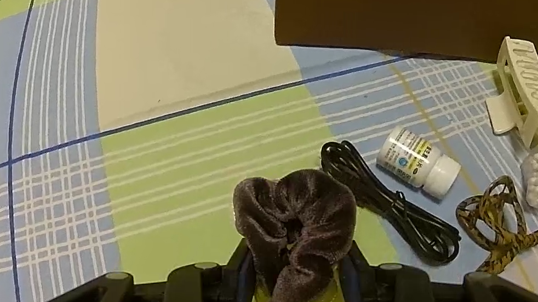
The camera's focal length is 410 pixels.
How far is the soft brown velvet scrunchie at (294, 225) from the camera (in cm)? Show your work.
Real size ~ 4.4 cm
Edge pixels: (284, 176), (320, 296)
Size in pixels = sqrt((320 - 284)**2 + (296 - 176)**2) = 125 px
Depth = focal length * real size / size in pixels = 410 * 4.4 / 125 = 14.4 cm
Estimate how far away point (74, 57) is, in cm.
27.5
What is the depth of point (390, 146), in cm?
22.9
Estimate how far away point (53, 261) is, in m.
0.197
